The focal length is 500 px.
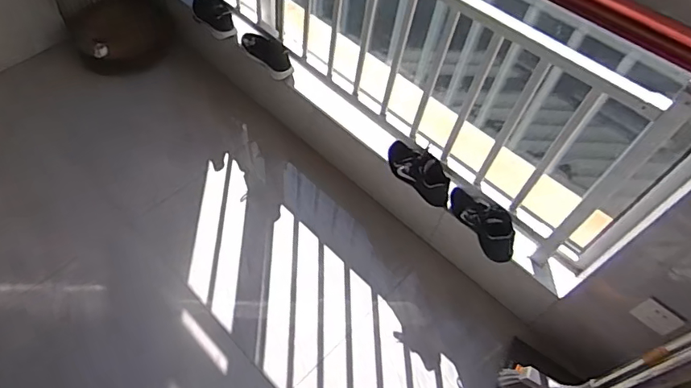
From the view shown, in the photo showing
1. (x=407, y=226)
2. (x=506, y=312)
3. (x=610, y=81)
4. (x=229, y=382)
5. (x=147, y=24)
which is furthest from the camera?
(x=147, y=24)

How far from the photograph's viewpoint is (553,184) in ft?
5.46

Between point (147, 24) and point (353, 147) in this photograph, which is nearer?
point (353, 147)

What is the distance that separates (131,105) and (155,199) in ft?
1.89

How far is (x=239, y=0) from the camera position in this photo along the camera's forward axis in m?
1.93

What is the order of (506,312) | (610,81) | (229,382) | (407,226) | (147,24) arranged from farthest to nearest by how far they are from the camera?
(147,24) → (407,226) → (506,312) → (229,382) → (610,81)

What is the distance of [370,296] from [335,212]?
2.757 ft

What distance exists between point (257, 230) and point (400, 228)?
0.52 metres

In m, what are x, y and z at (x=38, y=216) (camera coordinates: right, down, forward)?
(-1.065, 0.077, 1.656)

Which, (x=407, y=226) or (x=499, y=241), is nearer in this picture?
(x=499, y=241)

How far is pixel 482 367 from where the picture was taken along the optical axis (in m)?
1.43

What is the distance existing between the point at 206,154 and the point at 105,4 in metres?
0.72

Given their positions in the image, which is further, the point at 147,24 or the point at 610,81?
the point at 147,24

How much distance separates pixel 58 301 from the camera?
1.44 metres

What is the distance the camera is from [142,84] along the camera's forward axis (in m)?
2.06

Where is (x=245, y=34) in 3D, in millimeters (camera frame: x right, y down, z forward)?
(-406, -646, 1968)

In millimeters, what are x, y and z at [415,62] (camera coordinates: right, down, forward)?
(242, -465, 1767)

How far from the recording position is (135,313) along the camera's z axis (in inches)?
57.93

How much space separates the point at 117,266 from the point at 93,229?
0.698 ft

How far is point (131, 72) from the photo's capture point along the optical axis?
2037mm

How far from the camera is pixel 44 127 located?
1.90m

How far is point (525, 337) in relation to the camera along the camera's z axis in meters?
1.59

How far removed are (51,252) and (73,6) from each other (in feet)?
3.15
